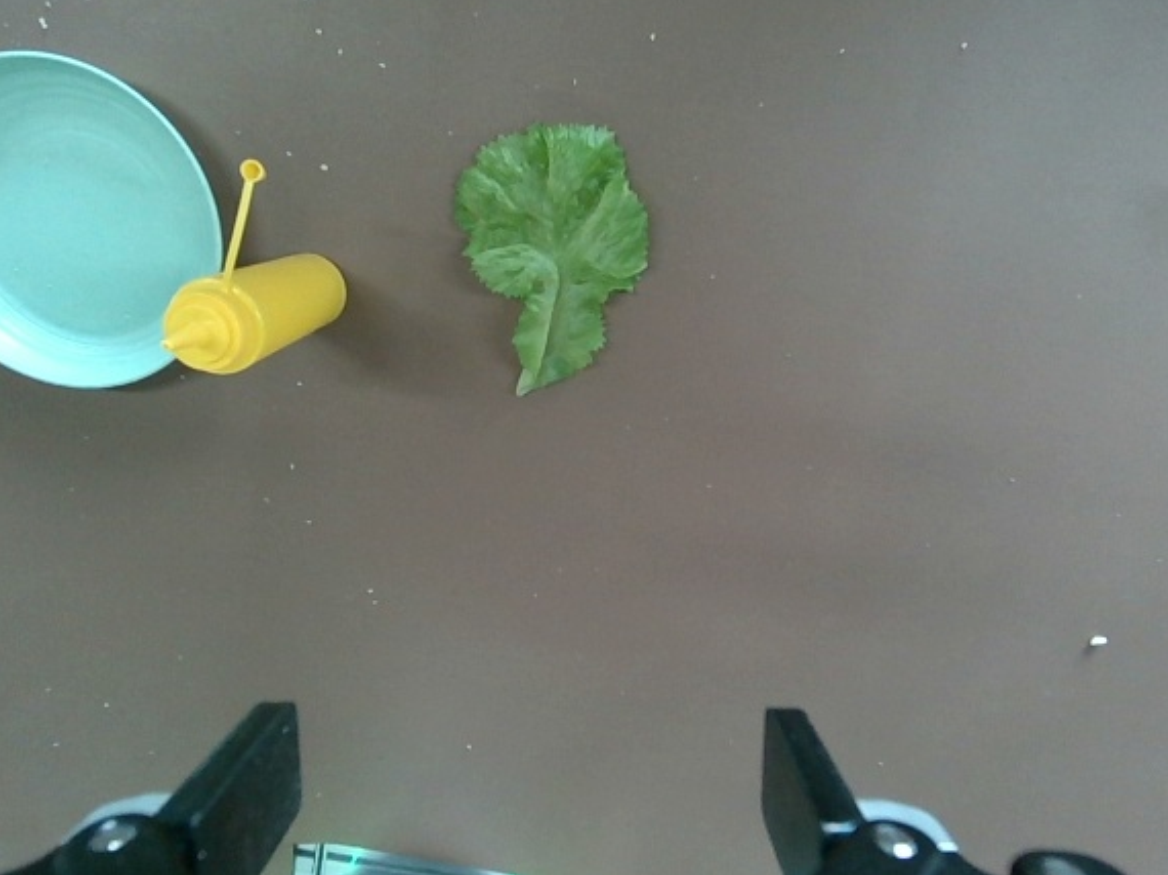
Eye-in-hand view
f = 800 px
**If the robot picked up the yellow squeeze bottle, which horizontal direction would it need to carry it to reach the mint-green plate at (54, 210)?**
left

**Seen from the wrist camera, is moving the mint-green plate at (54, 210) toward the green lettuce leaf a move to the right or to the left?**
right

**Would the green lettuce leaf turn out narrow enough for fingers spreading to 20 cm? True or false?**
true

